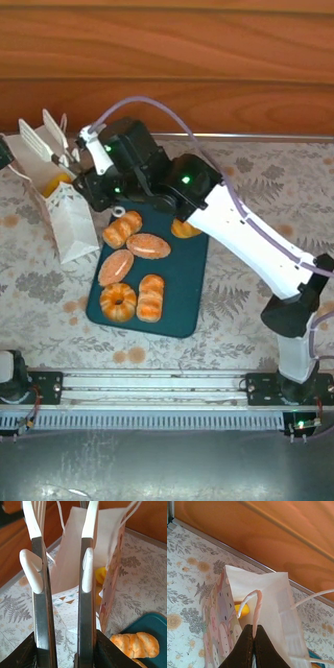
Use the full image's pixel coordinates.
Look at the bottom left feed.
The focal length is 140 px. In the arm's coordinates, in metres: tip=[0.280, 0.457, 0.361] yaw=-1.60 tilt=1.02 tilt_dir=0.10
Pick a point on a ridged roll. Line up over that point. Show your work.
Ridged roll: pixel (135, 644)
Where the gripper would land: (65, 636)
Offset right in the image ≈ 0.107 m
Offset up in the image ≈ 0.035 m, after correcting for the viewing angle (in raw pixels, the point is below the landing spot)
Image right, in the arm's axes = (cos(yaw), sin(yaw)) = (cos(-1.60), sin(-1.60)) = (-0.029, -1.000)
Image up, in the arm's axes = (-sin(yaw), cos(yaw)) = (1.000, -0.029)
Move = offset right × image right + offset up × image up = 0.107 × (-0.029, -1.000) + 0.035 × (1.000, -0.029) = (0.032, -0.108) m
Goal = tip + move = (0.280, 0.457) + (0.032, -0.108) = (0.312, 0.349) m
Distance to move = √(0.032² + (-0.108)²) = 0.113 m
Lined up already (within 0.02 m)? 0.113 ≥ 0.02, so no
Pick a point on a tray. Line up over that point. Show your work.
Tray: pixel (160, 624)
Where the gripper would land: (65, 636)
Offset right in the image ≈ 0.195 m
Offset up in the image ≈ 0.090 m
Image right, in the arm's axes = (cos(yaw), sin(yaw)) = (cos(-1.60), sin(-1.60)) = (-0.029, -1.000)
Image up, in the arm's axes = (-sin(yaw), cos(yaw)) = (1.000, -0.029)
Move = offset right × image right + offset up × image up = 0.195 × (-0.029, -1.000) + 0.090 × (1.000, -0.029) = (0.084, -0.198) m
Goal = tip + move = (0.280, 0.457) + (0.084, -0.198) = (0.364, 0.259) m
Distance to move = √(0.084² + (-0.198)²) = 0.215 m
Lined up already (within 0.02 m)? 0.215 ≥ 0.02, so no
